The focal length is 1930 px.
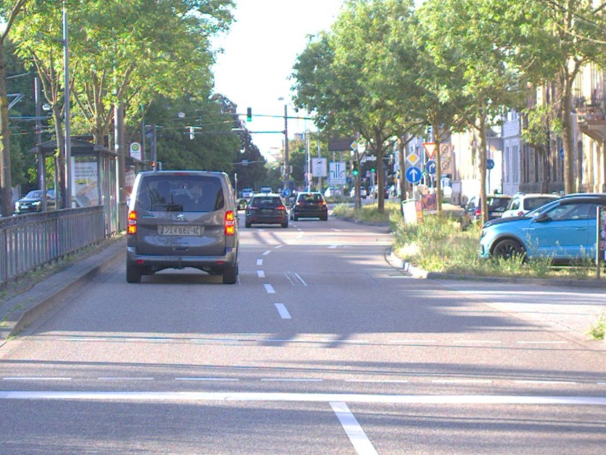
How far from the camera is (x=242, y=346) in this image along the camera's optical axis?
63.3 ft

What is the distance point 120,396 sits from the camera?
47.8 feet

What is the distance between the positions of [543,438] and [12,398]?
4.20 meters

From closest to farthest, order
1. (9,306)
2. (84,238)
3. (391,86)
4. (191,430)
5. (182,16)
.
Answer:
(191,430) → (9,306) → (84,238) → (182,16) → (391,86)

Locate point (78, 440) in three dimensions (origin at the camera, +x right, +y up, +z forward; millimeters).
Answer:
(-1401, -1317, 12020)

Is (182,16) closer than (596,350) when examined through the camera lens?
No

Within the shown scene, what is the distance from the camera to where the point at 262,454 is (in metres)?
11.5

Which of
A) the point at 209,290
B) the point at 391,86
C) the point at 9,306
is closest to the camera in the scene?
the point at 9,306

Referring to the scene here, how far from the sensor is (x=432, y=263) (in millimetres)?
38067

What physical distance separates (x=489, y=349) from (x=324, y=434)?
703 cm

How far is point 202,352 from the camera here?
18.5 metres

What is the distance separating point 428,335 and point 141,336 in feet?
10.3

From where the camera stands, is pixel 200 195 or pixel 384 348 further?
pixel 200 195

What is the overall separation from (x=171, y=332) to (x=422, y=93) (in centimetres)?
4963

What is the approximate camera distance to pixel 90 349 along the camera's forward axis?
1871cm

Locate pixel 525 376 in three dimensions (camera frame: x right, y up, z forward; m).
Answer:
(1.90, -1.26, 16.59)

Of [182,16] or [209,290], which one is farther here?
[182,16]

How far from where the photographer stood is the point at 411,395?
49.2ft

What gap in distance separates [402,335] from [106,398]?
699 cm

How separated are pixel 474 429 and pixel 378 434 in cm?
83

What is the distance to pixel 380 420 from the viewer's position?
13.3 m

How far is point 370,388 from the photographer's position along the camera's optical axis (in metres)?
15.4

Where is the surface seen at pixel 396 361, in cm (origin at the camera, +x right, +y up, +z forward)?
(87, -122, 1789)
